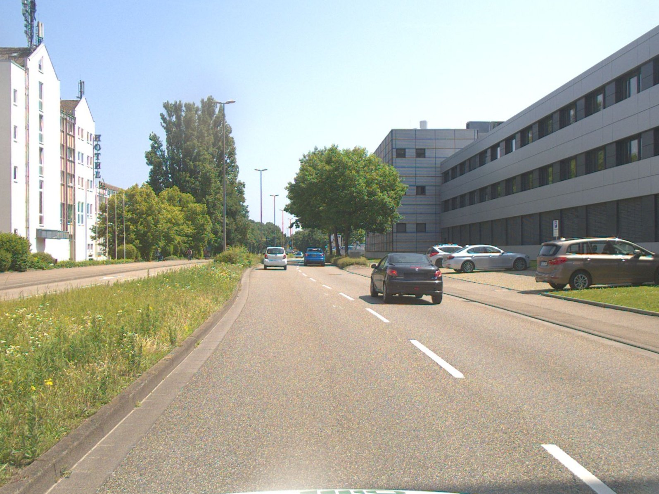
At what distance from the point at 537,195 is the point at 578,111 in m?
8.13

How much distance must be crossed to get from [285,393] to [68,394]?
2.30m

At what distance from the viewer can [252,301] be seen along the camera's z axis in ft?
63.2

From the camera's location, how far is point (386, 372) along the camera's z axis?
8413 millimetres

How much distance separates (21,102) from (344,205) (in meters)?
29.7

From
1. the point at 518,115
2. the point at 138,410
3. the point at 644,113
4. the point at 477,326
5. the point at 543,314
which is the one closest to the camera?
the point at 138,410

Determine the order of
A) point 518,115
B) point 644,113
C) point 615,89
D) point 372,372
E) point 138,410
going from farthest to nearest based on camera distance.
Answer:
point 518,115, point 615,89, point 644,113, point 372,372, point 138,410

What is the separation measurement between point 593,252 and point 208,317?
1393cm

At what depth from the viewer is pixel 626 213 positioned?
36221mm

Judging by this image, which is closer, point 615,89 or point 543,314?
point 543,314

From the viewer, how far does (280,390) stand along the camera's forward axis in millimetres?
7299

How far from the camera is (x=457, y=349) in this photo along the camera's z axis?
10.4 m

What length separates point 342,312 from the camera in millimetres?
16280

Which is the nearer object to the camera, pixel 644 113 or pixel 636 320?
pixel 636 320

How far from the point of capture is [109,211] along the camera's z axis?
74.9 metres

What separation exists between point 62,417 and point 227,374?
3.08 metres

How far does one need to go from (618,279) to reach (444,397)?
16.3 metres

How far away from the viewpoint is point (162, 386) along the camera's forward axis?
7240 millimetres

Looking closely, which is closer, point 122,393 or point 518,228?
point 122,393

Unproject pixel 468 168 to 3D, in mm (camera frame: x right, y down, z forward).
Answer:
(14282, -7711, 69005)

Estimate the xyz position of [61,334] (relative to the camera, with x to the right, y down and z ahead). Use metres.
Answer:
(-3.00, 0.93, 7.42)

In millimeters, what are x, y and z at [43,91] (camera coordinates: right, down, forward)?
(-26730, -13834, 61692)

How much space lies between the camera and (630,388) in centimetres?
762
